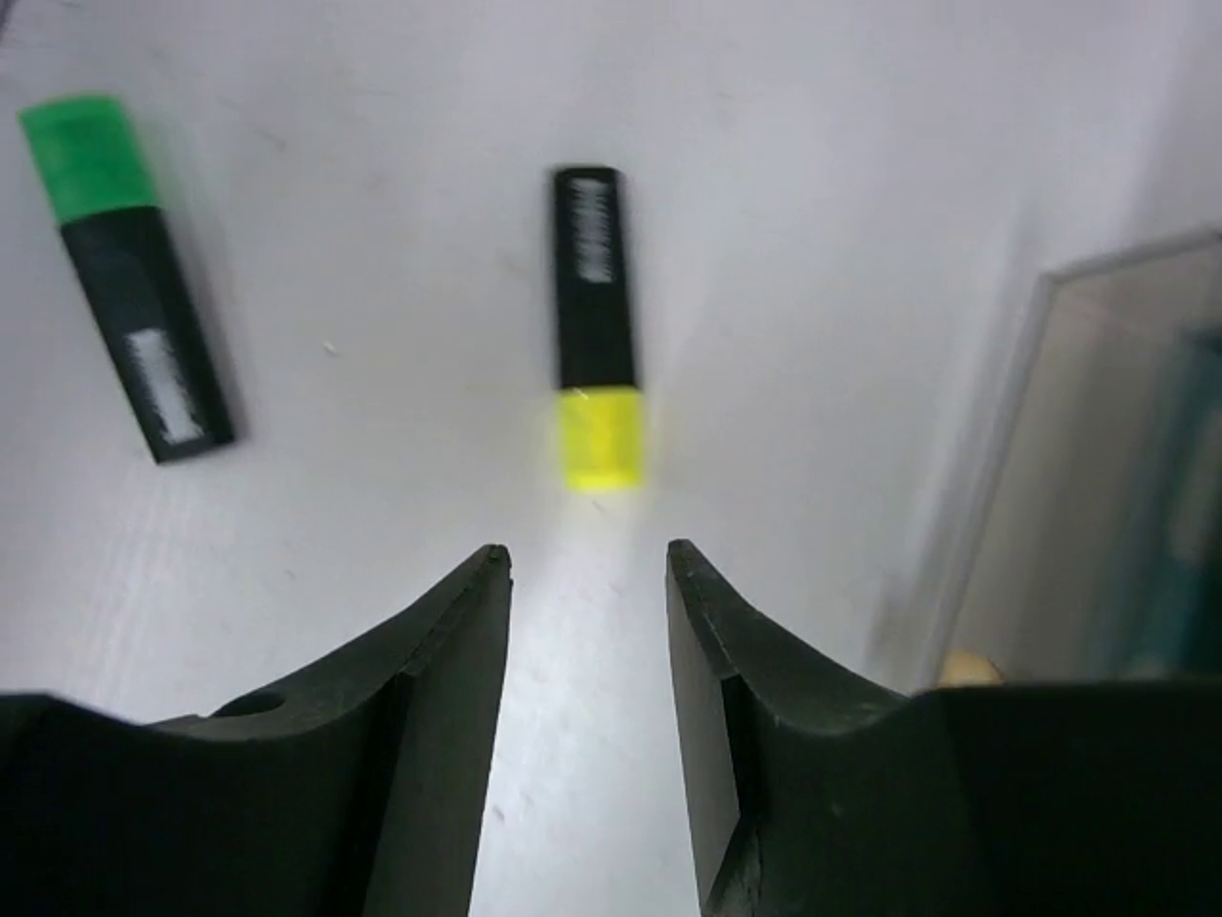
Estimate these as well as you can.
Please give distance of the green-capped highlighter @ (130, 268) from the yellow highlighter @ (598, 325).
136 mm.

At what distance from the camera does the green-capped highlighter @ (130, 268) appear?
212 mm.

